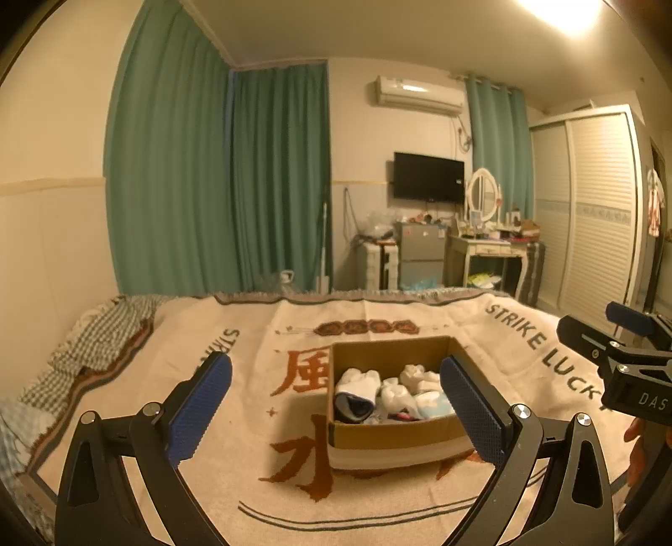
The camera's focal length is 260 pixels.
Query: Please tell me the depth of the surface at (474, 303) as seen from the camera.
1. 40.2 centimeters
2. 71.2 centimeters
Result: 2
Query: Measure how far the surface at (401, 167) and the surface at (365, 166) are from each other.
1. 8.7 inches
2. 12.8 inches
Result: 2
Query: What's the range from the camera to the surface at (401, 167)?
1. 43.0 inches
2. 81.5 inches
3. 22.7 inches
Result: 2
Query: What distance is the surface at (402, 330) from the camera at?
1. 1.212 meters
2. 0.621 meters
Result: 2
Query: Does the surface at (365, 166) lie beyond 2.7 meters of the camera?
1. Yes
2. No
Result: 2
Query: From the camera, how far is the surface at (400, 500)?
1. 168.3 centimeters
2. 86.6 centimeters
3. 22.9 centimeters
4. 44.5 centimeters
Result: 3
